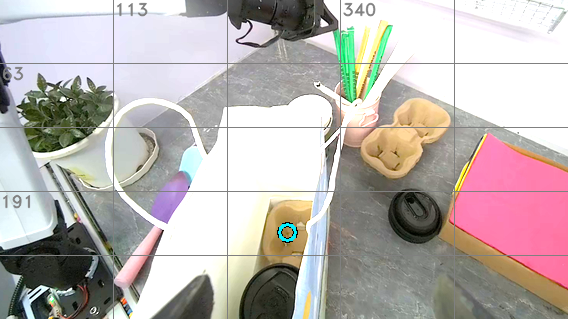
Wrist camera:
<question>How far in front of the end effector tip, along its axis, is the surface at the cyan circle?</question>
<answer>29 centimeters</answer>
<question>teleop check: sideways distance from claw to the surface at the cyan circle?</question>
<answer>left by 6 centimeters</answer>
